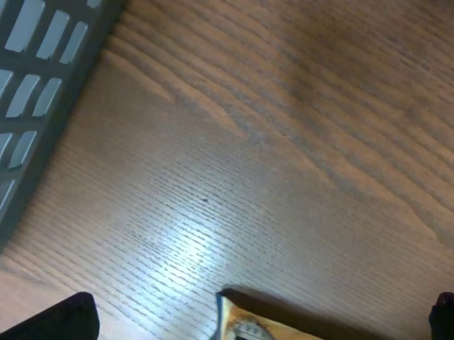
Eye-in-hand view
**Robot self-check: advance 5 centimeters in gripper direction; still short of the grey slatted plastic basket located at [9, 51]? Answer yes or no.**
Yes

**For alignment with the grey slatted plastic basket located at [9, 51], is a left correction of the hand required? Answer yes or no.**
Yes

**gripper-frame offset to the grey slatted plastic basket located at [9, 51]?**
Left by 11.3 centimeters / up by 6.1 centimeters / forward by 9.6 centimeters

